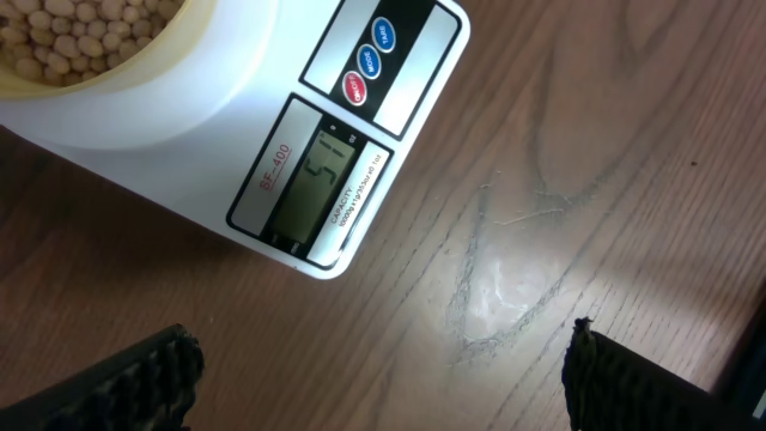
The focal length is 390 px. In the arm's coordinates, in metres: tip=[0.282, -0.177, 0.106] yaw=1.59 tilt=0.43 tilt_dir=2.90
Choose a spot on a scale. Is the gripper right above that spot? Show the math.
Scale: pixel (299, 132)
Spot straight below the gripper: (358, 269)
Gap right in the picture: about -0.030 m
Gap up in the picture: about 0.069 m
Picture right, in the arm's axes = (cos(yaw), sin(yaw)) = (cos(1.59), sin(1.59)) = (-0.019, 1.000)
Picture up, in the arm's axes = (-sin(yaw), cos(yaw)) = (-1.000, -0.019)
Move = gap right * picture right + gap up * picture up = -0.030 * (-0.019, 1.000) + 0.069 * (-1.000, -0.019) = (-0.068, -0.031) m
New position = tip + move = (0.282, -0.177) + (-0.068, -0.031) = (0.214, -0.208) m
Length of the move = sqrt((-0.068)^2 + (-0.031)^2) = 0.075 m
Lined up (within 0.02 m)? 0.075 >= 0.02, so no
